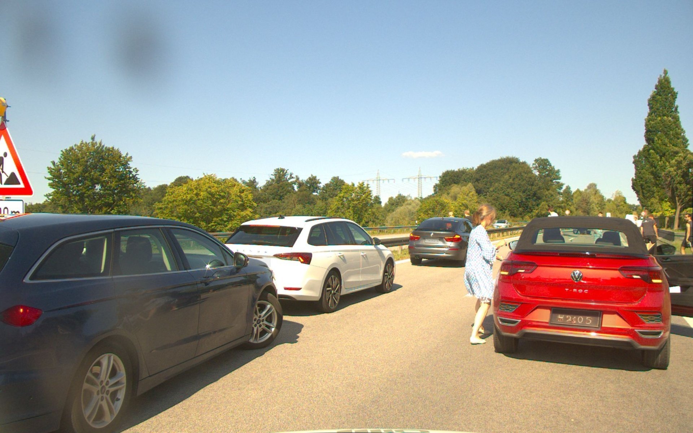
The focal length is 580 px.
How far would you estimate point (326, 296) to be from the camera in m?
8.94

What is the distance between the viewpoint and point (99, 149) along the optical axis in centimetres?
3877

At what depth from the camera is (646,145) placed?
58.0 metres

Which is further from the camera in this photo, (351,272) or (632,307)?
(351,272)

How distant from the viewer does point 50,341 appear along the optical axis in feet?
11.4

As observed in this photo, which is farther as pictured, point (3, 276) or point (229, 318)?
point (229, 318)

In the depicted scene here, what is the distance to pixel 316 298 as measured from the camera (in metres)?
8.75

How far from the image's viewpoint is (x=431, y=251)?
17553mm

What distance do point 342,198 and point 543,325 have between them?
70.5 meters

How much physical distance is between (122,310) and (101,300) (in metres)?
0.19

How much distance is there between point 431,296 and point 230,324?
6265 mm

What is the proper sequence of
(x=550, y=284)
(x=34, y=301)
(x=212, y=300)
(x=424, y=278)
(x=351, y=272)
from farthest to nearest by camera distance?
(x=424, y=278), (x=351, y=272), (x=550, y=284), (x=212, y=300), (x=34, y=301)

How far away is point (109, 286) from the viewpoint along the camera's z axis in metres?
4.06

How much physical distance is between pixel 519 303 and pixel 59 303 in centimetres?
432

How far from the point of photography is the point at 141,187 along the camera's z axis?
132 feet

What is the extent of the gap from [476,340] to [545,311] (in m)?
1.36

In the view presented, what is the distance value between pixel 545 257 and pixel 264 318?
314 cm

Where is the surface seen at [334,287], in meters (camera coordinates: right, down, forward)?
(-0.28, 1.12, 9.18)

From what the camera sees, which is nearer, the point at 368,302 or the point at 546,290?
the point at 546,290

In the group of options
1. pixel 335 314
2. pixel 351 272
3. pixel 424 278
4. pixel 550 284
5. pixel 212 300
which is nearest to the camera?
pixel 212 300

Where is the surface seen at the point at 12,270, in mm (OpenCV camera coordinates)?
(-1986, 321, 3404)

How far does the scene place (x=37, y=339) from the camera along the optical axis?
3399 mm

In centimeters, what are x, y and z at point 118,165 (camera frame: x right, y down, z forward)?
(-1564, -303, 3893)
